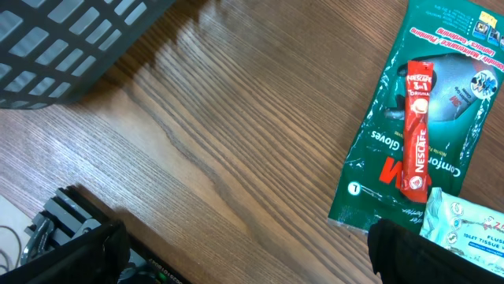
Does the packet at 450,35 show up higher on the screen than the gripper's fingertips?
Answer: yep
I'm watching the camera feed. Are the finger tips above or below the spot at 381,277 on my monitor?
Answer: above
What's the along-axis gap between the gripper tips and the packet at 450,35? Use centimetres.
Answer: 24.0 cm
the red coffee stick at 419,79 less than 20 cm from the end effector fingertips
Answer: nope
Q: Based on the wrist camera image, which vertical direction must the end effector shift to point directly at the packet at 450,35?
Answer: up
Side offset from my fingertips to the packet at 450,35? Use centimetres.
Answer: 22.4 cm to the right
